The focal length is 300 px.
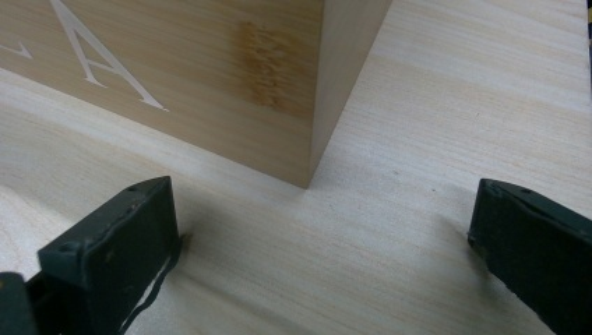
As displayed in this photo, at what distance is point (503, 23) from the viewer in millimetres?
142

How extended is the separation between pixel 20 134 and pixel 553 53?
0.729 ft

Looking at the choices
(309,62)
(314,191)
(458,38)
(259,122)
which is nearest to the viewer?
(309,62)

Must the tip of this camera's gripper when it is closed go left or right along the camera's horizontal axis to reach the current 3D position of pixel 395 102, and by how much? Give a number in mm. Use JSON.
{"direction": "right", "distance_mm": 31}

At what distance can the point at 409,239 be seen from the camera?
97mm

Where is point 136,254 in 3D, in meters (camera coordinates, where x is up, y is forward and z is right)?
(-0.019, 0.065, -0.034)

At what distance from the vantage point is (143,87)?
8.8cm

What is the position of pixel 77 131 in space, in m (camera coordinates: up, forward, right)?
(0.013, 0.114, -0.083)

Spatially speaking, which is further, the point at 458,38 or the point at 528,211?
the point at 458,38

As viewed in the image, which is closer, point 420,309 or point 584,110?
point 420,309

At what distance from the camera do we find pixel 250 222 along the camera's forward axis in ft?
0.325

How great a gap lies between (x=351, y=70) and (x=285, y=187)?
1.74 inches

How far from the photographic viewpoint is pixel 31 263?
0.092 meters

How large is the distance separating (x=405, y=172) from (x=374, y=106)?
30mm

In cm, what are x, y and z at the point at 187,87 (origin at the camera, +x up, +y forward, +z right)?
(2.0, 7.8, -2.8)

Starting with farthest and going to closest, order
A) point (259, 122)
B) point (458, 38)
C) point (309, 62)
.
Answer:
point (458, 38)
point (259, 122)
point (309, 62)

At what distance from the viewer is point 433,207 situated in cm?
10.2

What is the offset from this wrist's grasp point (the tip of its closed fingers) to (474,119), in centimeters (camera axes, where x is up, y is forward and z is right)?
(2.5, 0.5, 6.1)

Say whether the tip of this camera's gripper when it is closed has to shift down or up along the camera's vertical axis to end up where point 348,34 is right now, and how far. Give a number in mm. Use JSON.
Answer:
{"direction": "up", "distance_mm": 37}

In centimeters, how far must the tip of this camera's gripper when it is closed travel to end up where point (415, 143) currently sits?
3.9

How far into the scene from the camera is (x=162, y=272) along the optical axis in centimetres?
8.9

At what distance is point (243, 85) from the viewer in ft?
0.220

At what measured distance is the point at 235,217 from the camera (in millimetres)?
100

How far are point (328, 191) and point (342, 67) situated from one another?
1.68 inches

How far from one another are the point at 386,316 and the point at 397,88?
85mm

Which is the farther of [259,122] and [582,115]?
[582,115]

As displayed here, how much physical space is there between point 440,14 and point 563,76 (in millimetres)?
58
